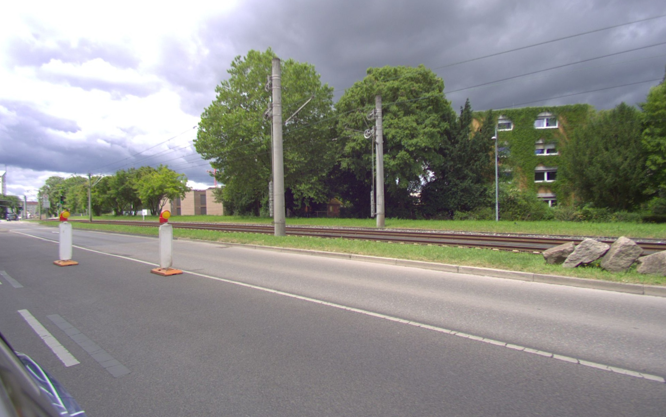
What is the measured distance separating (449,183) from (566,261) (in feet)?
84.0

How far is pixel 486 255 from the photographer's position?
8.39 m

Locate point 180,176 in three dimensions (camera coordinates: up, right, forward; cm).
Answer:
(485, -2357, 5395)

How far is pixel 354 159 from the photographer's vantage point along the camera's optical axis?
1286 inches

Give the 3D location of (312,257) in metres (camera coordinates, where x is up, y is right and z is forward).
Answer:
(-1.44, -0.61, 10.71)

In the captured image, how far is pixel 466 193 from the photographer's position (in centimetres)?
3074

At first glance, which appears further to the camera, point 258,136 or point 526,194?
point 258,136

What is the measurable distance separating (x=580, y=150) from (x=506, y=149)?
716 cm

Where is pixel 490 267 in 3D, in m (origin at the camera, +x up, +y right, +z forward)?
(-1.25, 3.41, 7.69)

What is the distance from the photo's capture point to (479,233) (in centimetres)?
1767

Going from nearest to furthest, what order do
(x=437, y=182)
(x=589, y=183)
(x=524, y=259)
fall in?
(x=524, y=259), (x=589, y=183), (x=437, y=182)

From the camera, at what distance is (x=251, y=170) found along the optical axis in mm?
40860

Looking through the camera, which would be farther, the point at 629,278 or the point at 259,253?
the point at 259,253

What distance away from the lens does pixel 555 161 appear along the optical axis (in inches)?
1377

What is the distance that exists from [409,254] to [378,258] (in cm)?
82

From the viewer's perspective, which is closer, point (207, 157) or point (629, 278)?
point (629, 278)

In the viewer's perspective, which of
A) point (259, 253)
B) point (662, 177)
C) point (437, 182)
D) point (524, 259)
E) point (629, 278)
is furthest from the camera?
point (437, 182)

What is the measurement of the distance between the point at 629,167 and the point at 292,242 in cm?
2380

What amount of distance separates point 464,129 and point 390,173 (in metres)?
6.97

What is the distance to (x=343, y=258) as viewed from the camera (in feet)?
33.6

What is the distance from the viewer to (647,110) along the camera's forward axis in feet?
80.1

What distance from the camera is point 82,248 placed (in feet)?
46.8

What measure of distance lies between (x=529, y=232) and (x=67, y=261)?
18.0 m
